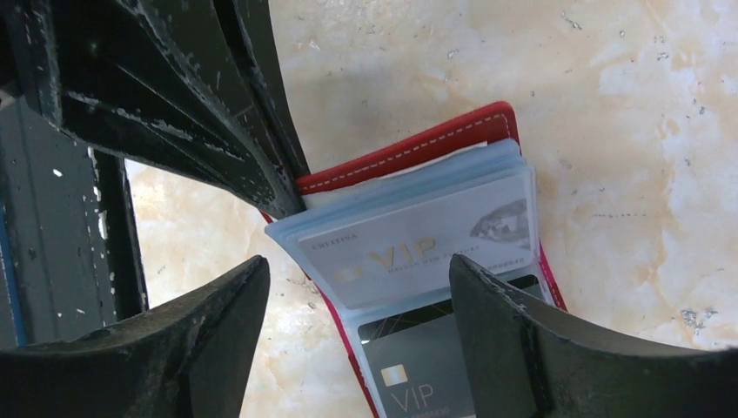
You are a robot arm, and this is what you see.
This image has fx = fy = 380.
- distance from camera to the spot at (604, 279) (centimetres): 16.7
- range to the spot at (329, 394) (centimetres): 19.2
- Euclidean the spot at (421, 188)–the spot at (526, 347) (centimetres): 5.9
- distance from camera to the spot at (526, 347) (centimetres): 8.1
